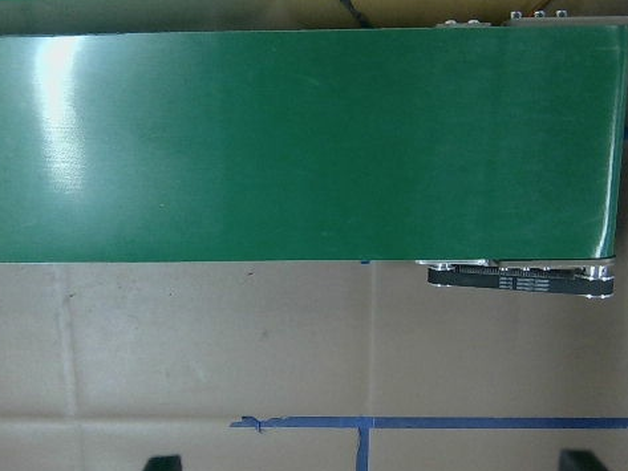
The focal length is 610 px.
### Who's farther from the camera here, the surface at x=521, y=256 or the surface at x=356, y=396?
Comparing the surface at x=356, y=396 and the surface at x=521, y=256, the more distant object is the surface at x=356, y=396.

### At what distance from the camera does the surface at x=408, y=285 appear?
The surface at x=408, y=285 sits 48.8 cm from the camera.

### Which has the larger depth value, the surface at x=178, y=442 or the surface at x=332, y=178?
Between the surface at x=178, y=442 and the surface at x=332, y=178, the object deeper in the scene is the surface at x=178, y=442.

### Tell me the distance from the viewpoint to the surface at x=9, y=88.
The range from the camera to the surface at x=9, y=88 is 39.7 cm.

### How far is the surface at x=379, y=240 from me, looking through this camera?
As far as I can tell, the surface at x=379, y=240 is 41.0 cm from the camera.

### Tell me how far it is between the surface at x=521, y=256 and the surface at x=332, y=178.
A straight line from the surface at x=521, y=256 to the surface at x=332, y=178 would be 13.7 cm long.

